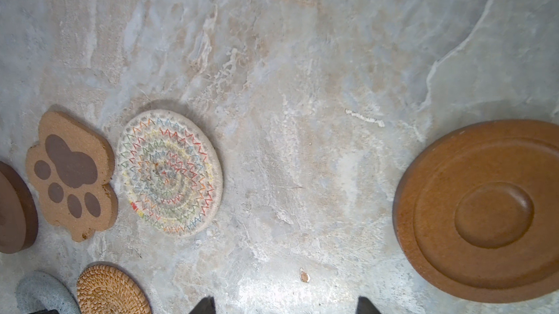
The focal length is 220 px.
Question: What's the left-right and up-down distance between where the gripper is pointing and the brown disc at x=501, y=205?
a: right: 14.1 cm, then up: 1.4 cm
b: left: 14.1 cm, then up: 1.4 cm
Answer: a

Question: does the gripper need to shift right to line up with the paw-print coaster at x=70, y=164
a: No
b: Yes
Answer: a

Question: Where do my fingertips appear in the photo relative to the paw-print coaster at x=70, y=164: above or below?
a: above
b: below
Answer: b

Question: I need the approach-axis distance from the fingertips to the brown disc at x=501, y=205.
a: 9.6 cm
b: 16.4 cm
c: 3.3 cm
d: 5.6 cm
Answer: d

